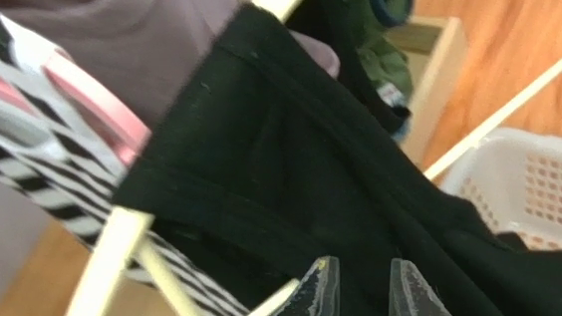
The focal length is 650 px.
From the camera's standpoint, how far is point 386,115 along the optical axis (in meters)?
0.54

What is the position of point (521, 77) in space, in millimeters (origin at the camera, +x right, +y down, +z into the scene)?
(264, -89, 686)

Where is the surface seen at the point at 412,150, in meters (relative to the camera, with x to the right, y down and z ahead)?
(0.136, -0.008, 0.656)

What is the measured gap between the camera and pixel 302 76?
19.2cm

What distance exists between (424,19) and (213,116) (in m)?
0.57

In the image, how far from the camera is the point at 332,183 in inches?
8.48

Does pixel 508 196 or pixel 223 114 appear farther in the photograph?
pixel 508 196

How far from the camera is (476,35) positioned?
741 millimetres

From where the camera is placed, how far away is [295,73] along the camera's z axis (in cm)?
19.1

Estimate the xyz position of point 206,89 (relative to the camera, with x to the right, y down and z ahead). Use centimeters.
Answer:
(-2.0, -1.9, 18.4)

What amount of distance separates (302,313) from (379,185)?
121 millimetres

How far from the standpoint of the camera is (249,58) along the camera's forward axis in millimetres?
183

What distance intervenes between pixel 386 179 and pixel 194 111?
0.07 meters

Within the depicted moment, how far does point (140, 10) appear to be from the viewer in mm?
386

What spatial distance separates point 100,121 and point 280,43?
117mm

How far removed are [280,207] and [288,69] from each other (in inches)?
1.84

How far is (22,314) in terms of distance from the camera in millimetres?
778

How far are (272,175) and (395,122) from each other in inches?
14.52

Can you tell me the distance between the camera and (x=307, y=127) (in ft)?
0.67
